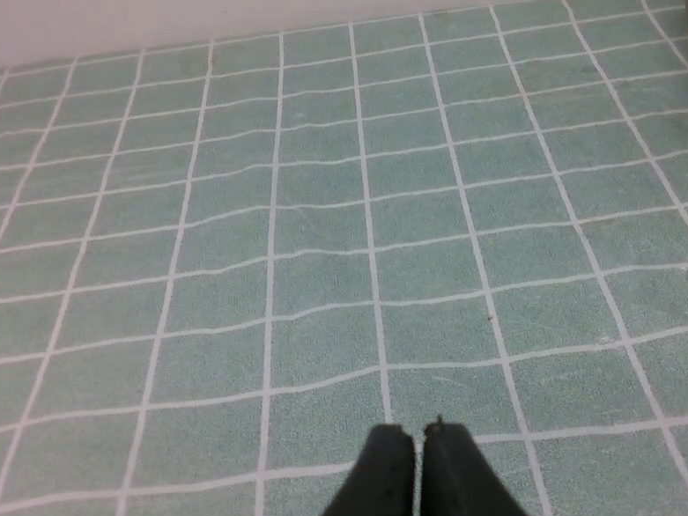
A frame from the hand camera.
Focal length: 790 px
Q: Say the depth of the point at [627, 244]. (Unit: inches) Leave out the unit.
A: 13.5
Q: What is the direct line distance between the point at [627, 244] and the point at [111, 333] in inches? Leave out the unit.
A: 9.0
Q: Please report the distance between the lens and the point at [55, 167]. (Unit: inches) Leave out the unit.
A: 18.5
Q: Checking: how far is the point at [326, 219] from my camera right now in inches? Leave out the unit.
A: 15.5
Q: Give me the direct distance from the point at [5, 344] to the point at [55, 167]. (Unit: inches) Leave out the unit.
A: 5.6
